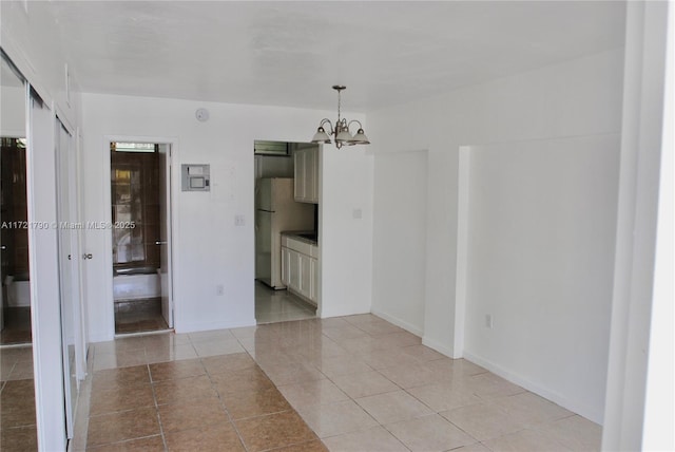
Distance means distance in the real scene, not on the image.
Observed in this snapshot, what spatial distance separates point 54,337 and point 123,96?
10.7 feet

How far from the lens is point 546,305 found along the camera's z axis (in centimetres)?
372

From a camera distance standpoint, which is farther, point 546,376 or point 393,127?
point 393,127

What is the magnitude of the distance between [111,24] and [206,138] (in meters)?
2.49

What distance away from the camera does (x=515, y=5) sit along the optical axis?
2.42m

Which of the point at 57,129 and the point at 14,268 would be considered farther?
the point at 57,129

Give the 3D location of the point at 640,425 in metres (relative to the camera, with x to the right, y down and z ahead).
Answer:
(0.28, 0.18, 0.45)

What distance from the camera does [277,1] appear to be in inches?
95.0

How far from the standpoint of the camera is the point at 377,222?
6.09 m

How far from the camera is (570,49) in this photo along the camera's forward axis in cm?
312

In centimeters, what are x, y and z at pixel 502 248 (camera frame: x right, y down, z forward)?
(140, 19, 414)

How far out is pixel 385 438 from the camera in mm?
3125

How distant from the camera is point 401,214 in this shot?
5625 mm

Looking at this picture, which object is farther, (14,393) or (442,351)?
(442,351)

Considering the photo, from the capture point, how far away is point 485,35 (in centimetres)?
289

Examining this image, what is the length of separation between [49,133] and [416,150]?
363cm

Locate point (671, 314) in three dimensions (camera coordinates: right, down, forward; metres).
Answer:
(0.29, 0.08, 0.42)

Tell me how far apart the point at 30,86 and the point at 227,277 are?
3.78 metres

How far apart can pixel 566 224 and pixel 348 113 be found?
3.14 meters

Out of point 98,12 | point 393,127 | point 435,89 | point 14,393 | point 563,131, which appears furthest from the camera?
point 393,127

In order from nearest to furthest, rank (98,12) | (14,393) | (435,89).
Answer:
(14,393) → (98,12) → (435,89)

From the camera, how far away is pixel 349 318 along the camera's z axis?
602cm

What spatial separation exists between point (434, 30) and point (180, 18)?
4.68 feet
